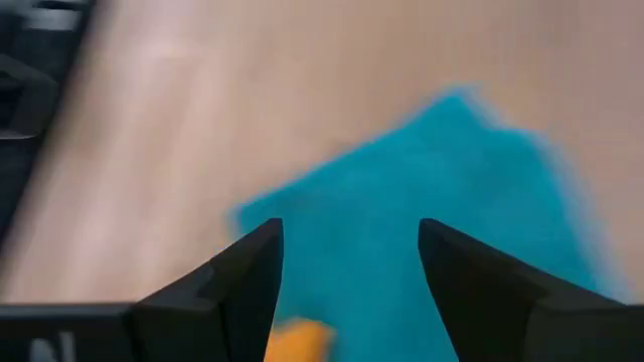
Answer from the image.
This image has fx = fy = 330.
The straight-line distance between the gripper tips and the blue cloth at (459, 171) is 7.4cm.
